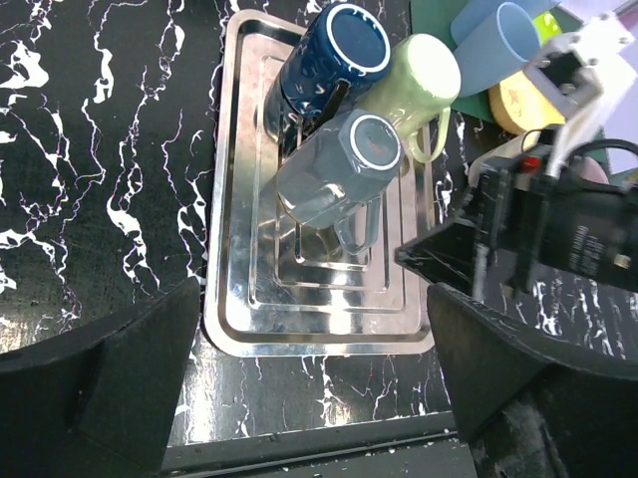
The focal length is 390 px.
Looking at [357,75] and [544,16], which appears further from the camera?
[544,16]

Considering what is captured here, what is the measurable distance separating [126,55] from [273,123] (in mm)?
144

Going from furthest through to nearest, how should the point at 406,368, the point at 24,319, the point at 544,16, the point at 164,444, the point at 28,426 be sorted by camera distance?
the point at 544,16 → the point at 406,368 → the point at 24,319 → the point at 164,444 → the point at 28,426

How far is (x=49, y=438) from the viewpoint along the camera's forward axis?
6.5 cm

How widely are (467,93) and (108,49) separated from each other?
0.428 m

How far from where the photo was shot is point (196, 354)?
319 millimetres

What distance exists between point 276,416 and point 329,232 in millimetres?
181

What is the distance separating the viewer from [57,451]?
2.69 inches

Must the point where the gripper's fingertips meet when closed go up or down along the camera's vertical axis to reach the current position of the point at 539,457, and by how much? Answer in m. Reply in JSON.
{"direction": "down", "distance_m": 0.024}

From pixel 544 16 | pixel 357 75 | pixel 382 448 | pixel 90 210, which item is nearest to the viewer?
pixel 90 210

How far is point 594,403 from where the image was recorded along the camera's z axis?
0.203 ft

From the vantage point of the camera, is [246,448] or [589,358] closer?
[589,358]

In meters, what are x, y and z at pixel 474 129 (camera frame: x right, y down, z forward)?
(0.217, -0.159, 0.546)

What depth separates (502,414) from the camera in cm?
9.1

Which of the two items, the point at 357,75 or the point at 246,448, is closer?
the point at 246,448

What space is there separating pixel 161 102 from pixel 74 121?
0.240ft

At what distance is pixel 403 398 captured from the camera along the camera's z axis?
40.2 centimetres

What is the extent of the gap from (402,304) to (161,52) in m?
0.347

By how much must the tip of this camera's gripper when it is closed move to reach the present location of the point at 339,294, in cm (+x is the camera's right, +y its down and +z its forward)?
(2.1, 3.3, 24.3)

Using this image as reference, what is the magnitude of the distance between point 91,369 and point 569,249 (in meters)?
0.243

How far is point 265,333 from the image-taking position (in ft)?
1.142

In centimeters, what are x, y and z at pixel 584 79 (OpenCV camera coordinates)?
(13.4, -8.3, 19.5)

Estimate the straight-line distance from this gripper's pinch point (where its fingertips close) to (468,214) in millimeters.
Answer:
131

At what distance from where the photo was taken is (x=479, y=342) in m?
0.104

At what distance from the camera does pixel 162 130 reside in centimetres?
34.3

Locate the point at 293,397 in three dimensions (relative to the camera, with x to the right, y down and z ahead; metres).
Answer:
(-0.024, 0.140, 0.349)

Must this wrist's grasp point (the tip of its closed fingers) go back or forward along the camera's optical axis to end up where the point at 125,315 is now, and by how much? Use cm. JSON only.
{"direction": "back", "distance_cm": 4.6}
